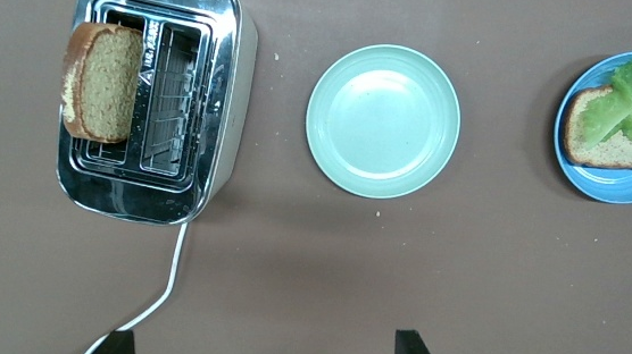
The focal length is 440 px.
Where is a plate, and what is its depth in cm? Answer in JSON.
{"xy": [383, 114], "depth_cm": 58.4}
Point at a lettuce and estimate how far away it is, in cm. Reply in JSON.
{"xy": [625, 110], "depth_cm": 55.8}
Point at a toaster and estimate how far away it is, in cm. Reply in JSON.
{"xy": [156, 178], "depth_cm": 42.1}
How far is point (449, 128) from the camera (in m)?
0.575
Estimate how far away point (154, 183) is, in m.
0.420
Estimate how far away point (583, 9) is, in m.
0.568
